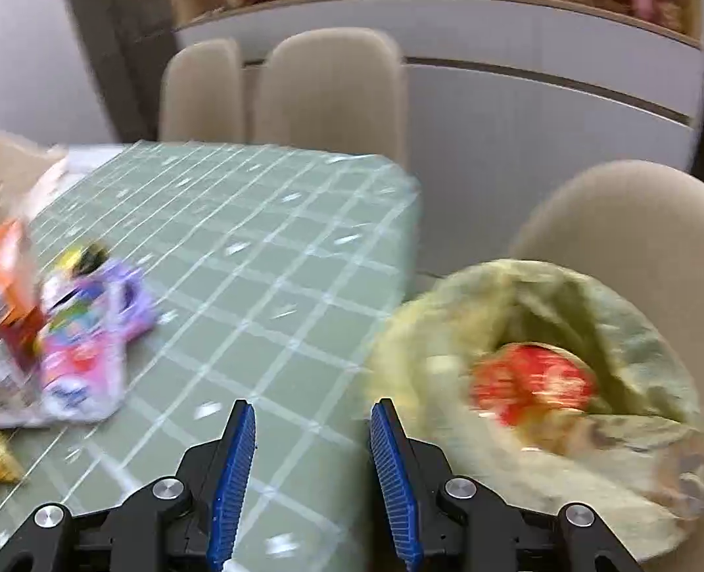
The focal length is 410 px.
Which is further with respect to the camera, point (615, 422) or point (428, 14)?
point (428, 14)

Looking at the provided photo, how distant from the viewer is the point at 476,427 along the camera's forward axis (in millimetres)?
152

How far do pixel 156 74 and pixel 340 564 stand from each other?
185.2 cm

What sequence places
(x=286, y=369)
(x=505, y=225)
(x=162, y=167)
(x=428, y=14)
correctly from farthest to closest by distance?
(x=505, y=225) → (x=428, y=14) → (x=162, y=167) → (x=286, y=369)

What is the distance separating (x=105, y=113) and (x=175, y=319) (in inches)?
84.06

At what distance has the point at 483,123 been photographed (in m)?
0.98

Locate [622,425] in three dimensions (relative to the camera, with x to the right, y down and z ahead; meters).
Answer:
(0.170, 0.081, 0.201)

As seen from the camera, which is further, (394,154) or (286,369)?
(394,154)

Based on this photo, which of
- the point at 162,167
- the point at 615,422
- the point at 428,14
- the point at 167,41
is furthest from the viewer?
the point at 167,41

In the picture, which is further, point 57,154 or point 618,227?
point 57,154

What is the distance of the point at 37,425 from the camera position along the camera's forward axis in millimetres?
230

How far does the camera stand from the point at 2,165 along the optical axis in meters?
0.58

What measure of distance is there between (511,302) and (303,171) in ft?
1.04

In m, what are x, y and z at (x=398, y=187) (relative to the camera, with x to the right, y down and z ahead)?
(0.052, -0.108, 0.438)

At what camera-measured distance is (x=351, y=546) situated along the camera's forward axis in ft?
0.63

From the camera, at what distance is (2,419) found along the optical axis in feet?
0.70

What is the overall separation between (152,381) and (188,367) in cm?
3.2

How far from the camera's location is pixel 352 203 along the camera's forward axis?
41.6 centimetres

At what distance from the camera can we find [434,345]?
19.3 centimetres

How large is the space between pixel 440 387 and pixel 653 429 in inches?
6.22

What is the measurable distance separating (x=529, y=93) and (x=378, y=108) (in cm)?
41.1

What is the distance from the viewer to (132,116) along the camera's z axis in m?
1.69

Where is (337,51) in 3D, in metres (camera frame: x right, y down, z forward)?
(-0.020, -0.514, 0.784)
